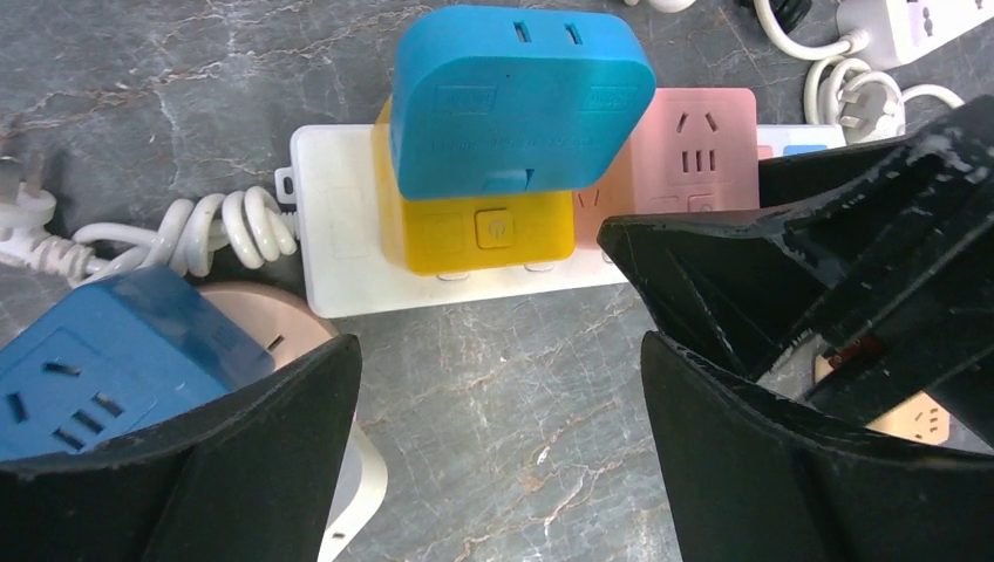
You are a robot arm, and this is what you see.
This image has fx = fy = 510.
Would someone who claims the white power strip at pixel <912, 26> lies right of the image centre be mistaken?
no

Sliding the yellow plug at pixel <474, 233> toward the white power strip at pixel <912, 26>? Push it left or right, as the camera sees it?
right

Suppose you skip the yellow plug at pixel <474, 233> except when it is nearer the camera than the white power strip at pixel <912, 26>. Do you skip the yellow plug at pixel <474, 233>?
no

